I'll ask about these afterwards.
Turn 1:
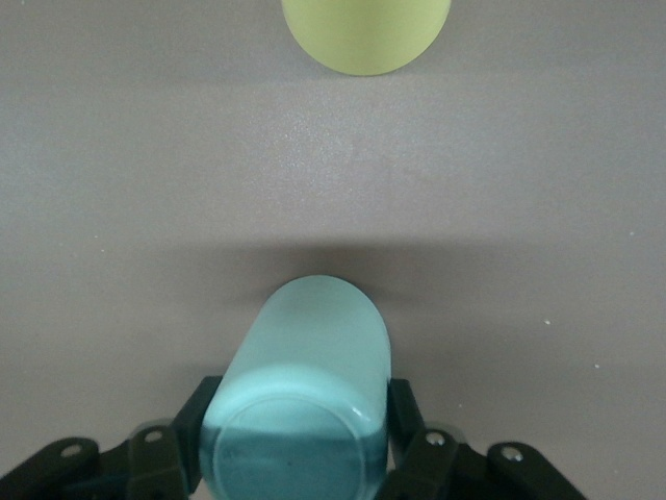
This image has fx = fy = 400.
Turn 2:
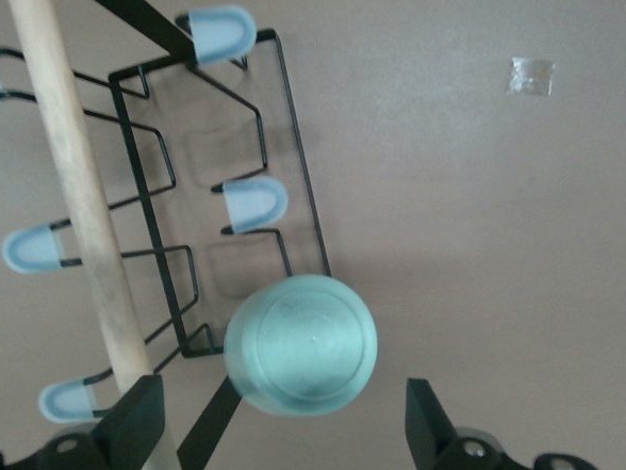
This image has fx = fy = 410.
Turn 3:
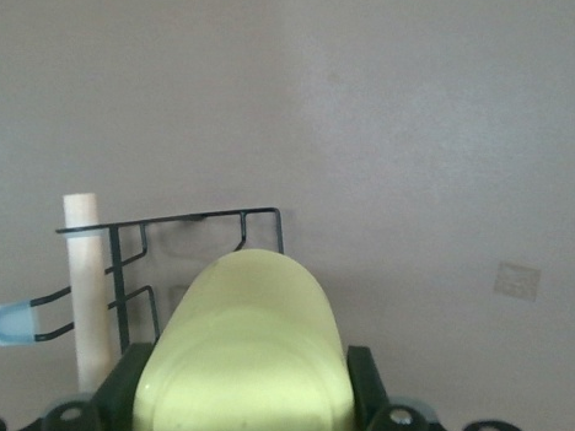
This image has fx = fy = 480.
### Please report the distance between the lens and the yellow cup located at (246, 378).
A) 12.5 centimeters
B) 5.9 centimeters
A) 12.5 centimeters

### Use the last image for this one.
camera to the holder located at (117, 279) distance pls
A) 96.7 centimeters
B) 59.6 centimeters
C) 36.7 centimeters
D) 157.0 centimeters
C) 36.7 centimeters

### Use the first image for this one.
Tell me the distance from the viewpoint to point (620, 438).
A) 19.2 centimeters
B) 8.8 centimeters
A) 19.2 centimeters

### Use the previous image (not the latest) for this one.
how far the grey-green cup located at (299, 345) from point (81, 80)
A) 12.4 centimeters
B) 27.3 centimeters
B) 27.3 centimeters

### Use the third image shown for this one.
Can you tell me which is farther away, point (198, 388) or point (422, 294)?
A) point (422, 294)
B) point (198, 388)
A) point (422, 294)

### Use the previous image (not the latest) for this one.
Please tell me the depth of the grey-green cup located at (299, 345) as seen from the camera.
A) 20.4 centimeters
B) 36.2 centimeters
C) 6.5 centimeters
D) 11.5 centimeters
A) 20.4 centimeters

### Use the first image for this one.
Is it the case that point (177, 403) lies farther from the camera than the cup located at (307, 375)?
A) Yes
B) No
A) Yes

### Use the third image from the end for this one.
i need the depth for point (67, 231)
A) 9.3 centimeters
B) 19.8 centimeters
B) 19.8 centimeters

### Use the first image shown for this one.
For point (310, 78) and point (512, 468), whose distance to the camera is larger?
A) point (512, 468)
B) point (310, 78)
B) point (310, 78)

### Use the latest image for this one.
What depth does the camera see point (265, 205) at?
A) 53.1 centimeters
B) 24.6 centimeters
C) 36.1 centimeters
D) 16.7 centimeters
C) 36.1 centimeters

